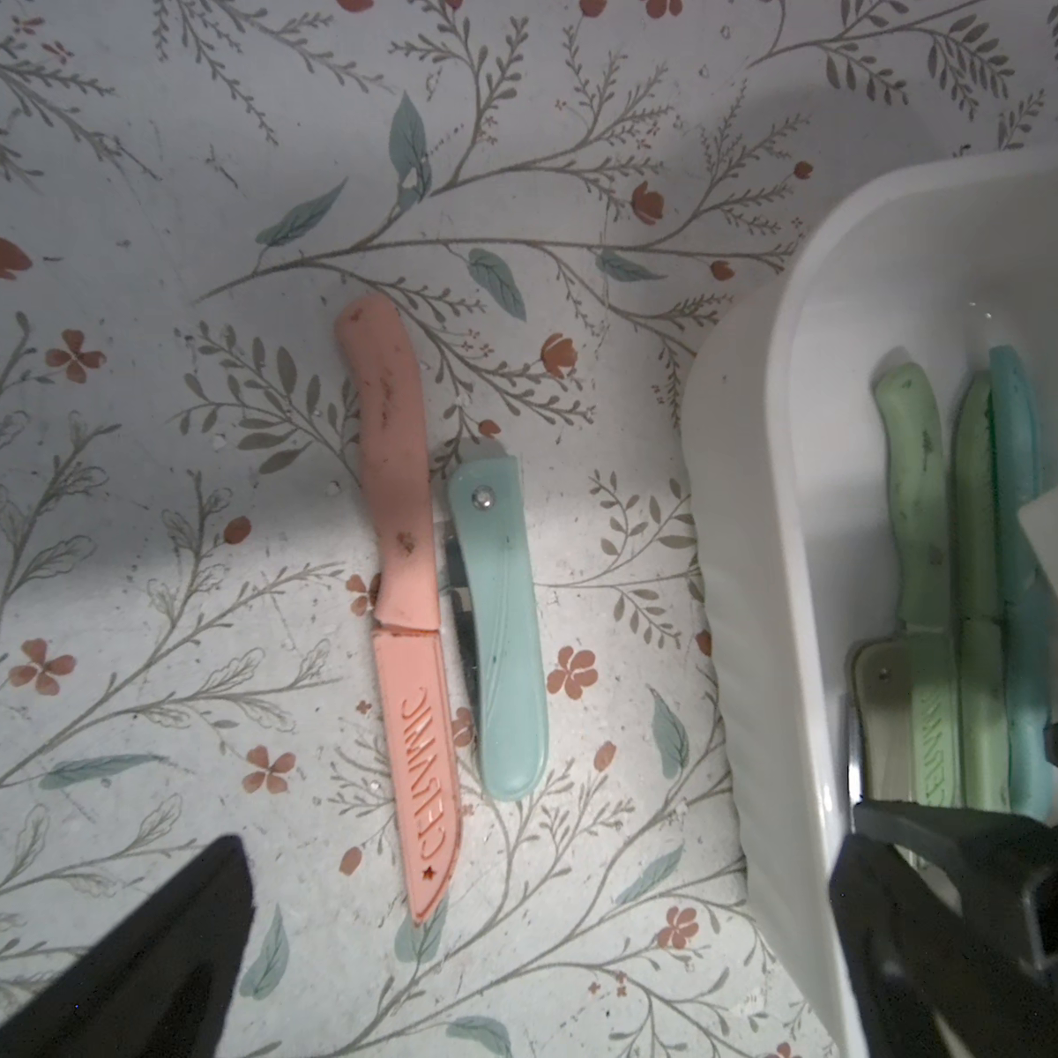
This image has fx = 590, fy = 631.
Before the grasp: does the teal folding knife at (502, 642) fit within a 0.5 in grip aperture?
nope
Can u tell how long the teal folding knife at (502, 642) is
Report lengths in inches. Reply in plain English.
Physically, the teal folding knife at (502, 642) is about 3.9 in in length.
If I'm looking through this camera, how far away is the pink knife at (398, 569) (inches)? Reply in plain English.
The distance from the camera to the pink knife at (398, 569) is 6.5 in.
